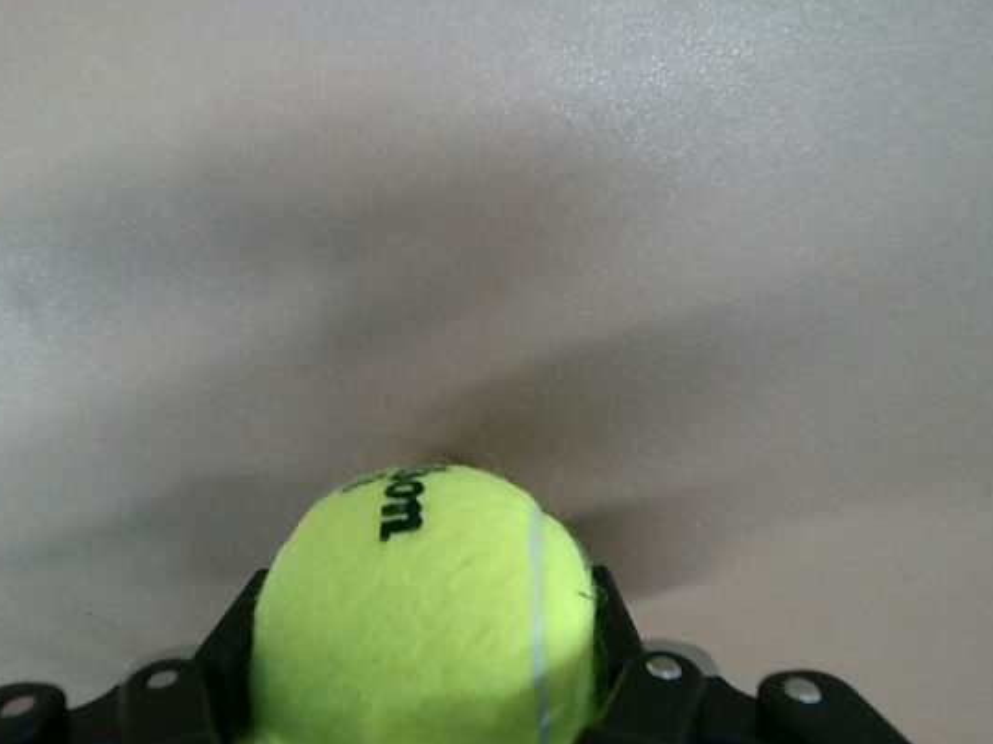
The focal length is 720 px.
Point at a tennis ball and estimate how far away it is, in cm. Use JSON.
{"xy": [424, 612], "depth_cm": 11.5}
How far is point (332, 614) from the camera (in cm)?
11.6
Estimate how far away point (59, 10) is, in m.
0.15
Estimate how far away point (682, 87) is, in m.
0.15
